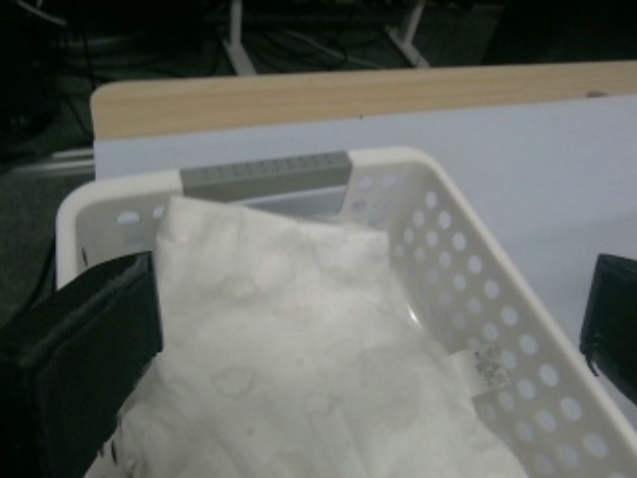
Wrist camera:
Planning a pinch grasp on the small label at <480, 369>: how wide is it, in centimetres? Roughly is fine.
2 centimetres

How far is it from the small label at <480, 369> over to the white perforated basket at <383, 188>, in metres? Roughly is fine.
0.10 metres

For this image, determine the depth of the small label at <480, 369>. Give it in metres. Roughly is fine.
0.21 metres

